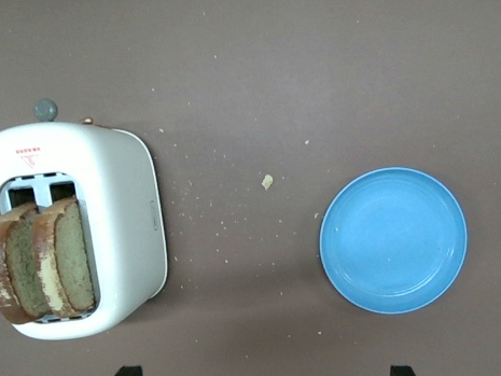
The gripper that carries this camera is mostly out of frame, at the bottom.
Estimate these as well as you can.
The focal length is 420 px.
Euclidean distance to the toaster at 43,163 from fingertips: 35.4 cm
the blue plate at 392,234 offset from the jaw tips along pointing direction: 41.2 cm
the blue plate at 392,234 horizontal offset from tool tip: 14.5 cm right
